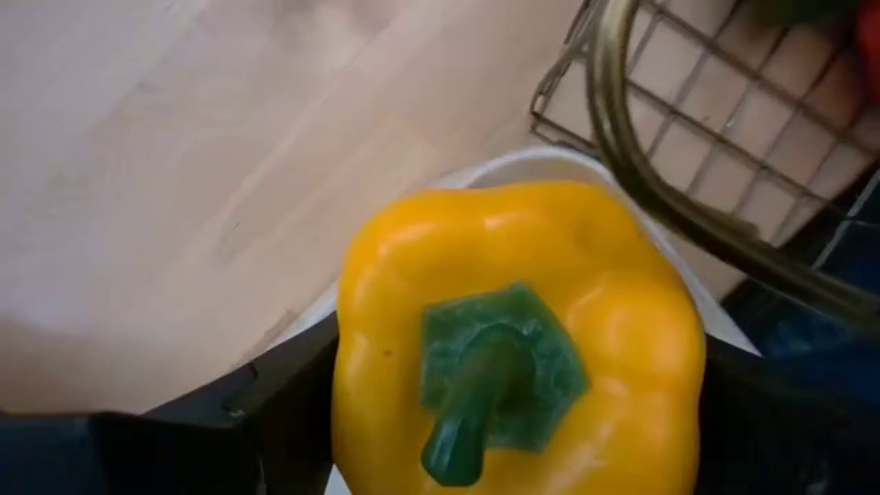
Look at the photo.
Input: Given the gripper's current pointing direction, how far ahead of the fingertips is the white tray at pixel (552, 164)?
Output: 0.073 m.
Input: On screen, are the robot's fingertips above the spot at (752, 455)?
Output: Yes.
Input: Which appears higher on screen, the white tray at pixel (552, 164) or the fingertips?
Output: The white tray at pixel (552, 164).
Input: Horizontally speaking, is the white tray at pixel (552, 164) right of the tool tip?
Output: Yes.
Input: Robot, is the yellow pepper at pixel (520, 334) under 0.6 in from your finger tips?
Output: No.
